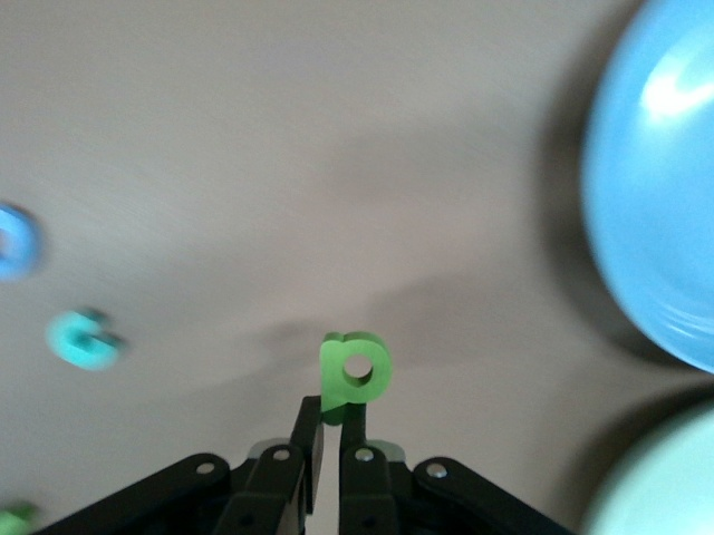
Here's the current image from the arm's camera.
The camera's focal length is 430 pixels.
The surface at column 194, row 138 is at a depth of 19 centimeters.
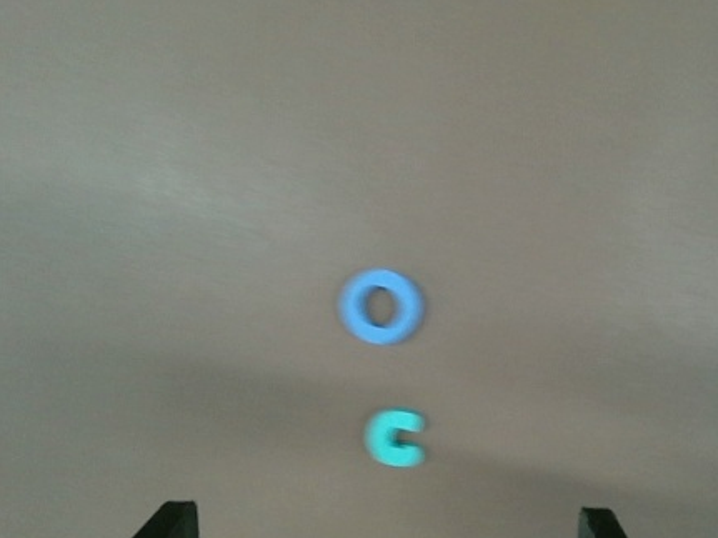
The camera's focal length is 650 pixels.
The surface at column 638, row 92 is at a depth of 27 centimeters.
